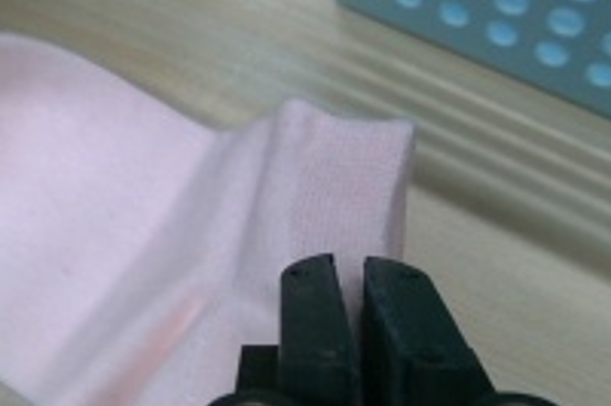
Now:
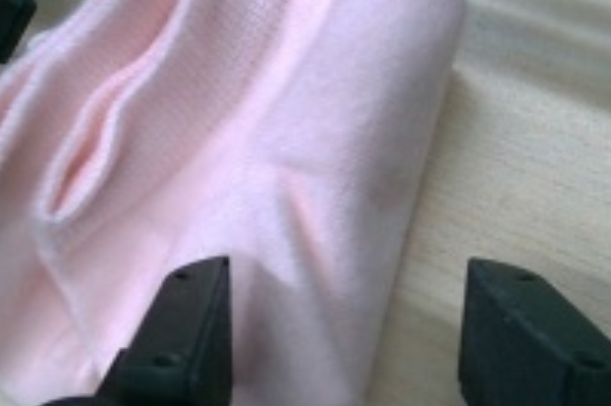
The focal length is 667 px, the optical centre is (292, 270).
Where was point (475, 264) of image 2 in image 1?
on the gripper
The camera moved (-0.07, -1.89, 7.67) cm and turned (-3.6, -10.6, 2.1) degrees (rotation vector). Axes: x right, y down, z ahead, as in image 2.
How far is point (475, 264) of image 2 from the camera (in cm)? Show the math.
Match in image 1: it moves with the camera, so can't triangulate
Depth ≈ 9.5 cm
